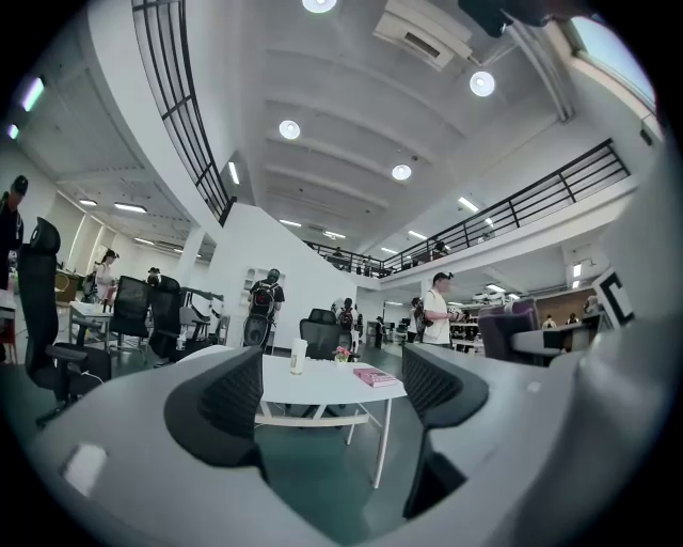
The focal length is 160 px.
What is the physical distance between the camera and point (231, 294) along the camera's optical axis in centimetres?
339.3

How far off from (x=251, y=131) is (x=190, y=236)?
352.1 cm

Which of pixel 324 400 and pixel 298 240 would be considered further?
pixel 298 240

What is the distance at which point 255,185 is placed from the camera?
17.875ft

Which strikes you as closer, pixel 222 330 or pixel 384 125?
pixel 222 330

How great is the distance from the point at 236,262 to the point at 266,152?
14.718 ft

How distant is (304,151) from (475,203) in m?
6.807

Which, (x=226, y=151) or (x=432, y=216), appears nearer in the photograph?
(x=226, y=151)

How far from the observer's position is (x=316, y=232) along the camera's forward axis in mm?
9453

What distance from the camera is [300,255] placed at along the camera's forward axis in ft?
13.807

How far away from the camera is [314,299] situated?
4.100m

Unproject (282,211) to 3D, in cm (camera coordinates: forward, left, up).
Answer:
(808.4, 291.8, 321.1)

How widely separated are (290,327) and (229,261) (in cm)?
224.8

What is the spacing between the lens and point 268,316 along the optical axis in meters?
2.102

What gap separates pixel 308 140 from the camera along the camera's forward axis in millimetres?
4566

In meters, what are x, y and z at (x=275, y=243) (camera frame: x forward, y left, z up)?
(4.068, 1.609, 0.737)

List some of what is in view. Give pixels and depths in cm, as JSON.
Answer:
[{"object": "container", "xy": [297, 356], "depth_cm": 80.1}]

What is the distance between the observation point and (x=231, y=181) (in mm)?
5438
